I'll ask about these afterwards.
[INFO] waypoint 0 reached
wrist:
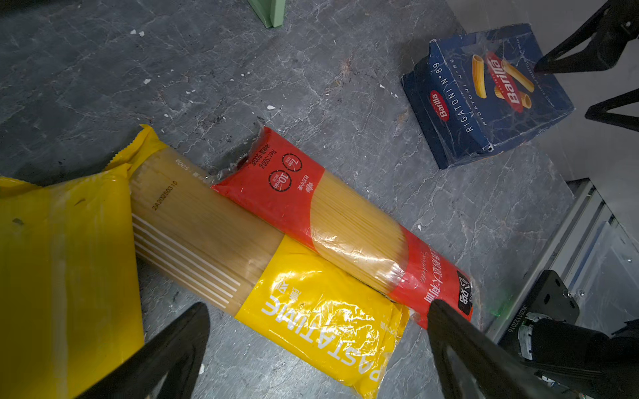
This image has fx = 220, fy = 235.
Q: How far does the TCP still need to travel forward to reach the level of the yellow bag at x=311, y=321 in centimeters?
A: 6.7
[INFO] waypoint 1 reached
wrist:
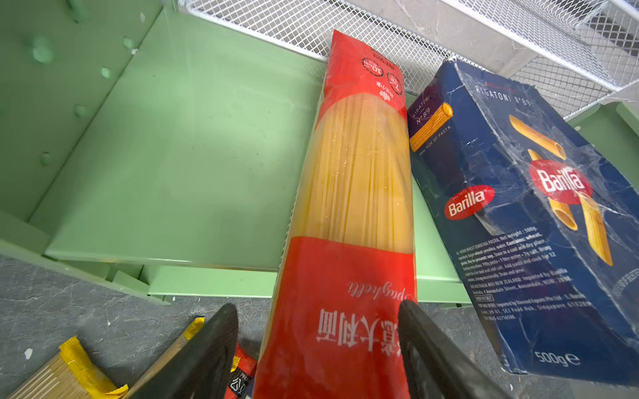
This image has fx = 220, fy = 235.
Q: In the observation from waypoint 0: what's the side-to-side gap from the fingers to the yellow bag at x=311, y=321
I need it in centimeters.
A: left: 0.5
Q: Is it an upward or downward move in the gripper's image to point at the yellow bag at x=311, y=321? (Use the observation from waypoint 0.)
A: down
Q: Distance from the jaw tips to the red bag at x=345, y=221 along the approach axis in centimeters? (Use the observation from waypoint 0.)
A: 12.0
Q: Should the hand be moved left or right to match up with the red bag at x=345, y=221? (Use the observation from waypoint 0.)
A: right
